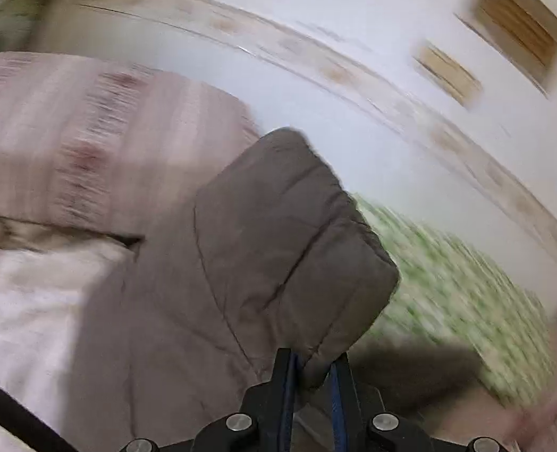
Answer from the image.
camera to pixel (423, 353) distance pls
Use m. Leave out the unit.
0.355
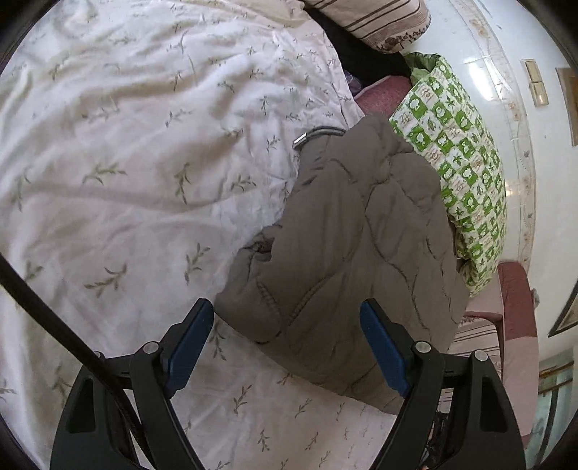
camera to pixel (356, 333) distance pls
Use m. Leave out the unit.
0.130
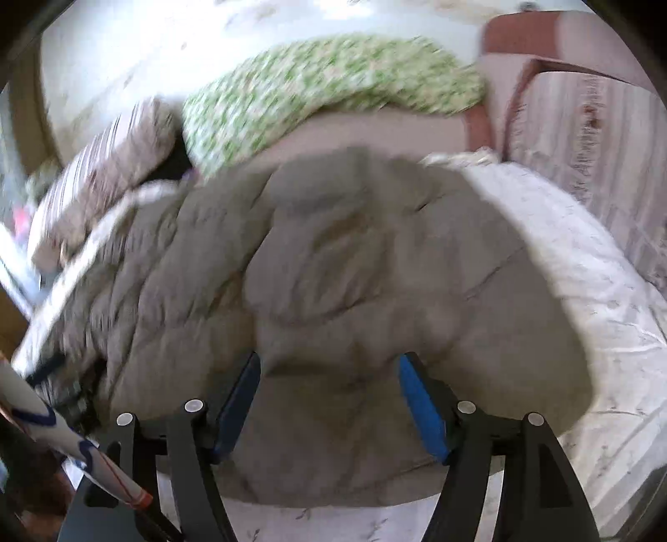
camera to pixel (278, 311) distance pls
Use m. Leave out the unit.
0.138
